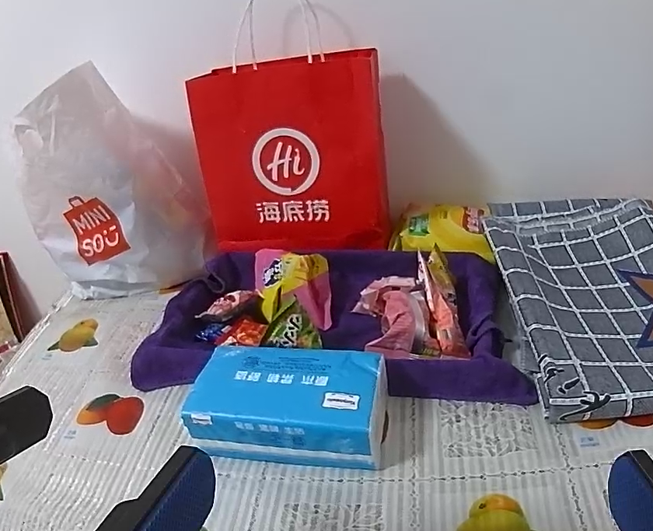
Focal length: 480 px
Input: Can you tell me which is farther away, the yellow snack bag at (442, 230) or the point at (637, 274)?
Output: The yellow snack bag at (442, 230).
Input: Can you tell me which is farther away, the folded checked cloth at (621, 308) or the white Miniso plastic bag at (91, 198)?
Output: The white Miniso plastic bag.
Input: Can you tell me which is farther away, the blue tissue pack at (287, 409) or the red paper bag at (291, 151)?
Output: The red paper bag.
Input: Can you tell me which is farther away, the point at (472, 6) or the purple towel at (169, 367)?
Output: The point at (472, 6).
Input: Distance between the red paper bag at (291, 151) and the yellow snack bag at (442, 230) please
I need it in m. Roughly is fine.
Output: 0.22m.
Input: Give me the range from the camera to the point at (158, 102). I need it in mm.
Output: 672mm.
